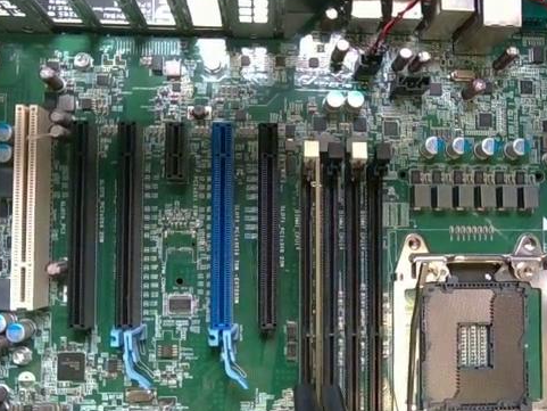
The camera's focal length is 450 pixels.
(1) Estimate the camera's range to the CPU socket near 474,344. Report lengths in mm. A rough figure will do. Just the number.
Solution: 202
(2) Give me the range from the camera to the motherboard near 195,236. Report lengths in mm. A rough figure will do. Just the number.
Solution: 204
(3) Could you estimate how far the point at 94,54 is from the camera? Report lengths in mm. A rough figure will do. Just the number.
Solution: 210
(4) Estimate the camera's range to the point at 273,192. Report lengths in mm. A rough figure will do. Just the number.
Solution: 202
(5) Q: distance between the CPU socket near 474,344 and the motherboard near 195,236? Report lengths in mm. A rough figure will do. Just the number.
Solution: 139
